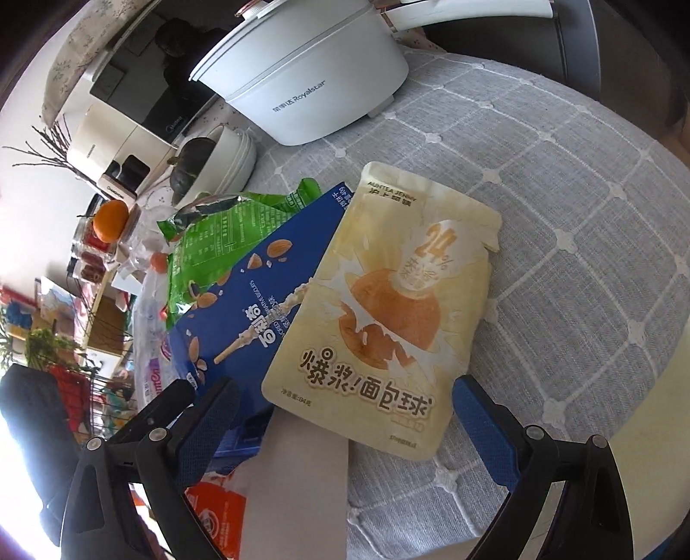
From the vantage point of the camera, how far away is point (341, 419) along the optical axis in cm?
12.4

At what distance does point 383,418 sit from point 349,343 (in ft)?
0.14

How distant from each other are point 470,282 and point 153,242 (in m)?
0.53

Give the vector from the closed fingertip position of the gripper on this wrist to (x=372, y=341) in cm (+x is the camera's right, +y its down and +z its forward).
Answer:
(1.2, -1.7, 0.2)

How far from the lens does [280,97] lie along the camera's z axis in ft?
0.67

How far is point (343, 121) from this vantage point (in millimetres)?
242

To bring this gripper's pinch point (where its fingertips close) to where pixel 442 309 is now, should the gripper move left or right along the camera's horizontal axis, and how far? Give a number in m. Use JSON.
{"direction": "right", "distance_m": 0.048}

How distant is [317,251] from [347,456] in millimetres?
129

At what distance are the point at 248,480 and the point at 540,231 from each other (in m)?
0.25

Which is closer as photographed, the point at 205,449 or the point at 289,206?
the point at 205,449

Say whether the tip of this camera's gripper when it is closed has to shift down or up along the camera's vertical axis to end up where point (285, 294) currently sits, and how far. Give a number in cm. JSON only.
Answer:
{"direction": "up", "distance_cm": 4.2}

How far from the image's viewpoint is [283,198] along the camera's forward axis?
21.2 centimetres

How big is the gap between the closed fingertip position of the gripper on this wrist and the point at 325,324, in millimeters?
29

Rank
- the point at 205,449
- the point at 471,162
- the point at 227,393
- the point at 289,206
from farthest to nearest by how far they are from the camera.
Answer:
the point at 289,206 → the point at 471,162 → the point at 227,393 → the point at 205,449

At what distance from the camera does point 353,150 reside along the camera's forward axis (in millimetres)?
244

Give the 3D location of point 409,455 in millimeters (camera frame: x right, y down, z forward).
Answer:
(31, 77, 116)

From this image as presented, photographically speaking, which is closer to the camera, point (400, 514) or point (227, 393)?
point (227, 393)

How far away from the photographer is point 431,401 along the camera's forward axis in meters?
0.12

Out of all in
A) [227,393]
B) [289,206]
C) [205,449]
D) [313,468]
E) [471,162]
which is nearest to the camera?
[205,449]

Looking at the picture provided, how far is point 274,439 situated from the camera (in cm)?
15.6

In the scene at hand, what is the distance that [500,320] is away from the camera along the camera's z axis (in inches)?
5.25

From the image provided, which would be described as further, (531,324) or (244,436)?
(244,436)

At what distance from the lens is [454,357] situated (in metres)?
0.12

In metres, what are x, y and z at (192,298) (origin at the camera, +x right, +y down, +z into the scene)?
(-0.129, -0.004, 0.196)

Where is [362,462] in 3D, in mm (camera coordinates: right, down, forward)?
(10, 103, 150)

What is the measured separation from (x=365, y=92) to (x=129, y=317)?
102.7cm

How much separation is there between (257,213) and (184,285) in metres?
0.09
